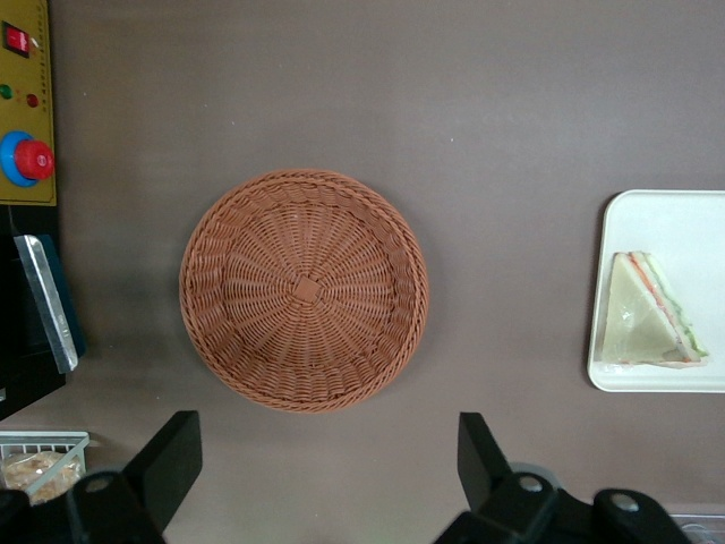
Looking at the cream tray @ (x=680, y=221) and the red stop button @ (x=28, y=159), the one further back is the cream tray.
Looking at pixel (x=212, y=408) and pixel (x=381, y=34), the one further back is pixel (x=212, y=408).
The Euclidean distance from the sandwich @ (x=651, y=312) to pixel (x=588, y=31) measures 34 cm.
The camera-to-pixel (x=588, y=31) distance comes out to 51 cm.
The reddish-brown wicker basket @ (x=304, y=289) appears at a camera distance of 55 cm.
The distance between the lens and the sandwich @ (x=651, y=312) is 51 cm.
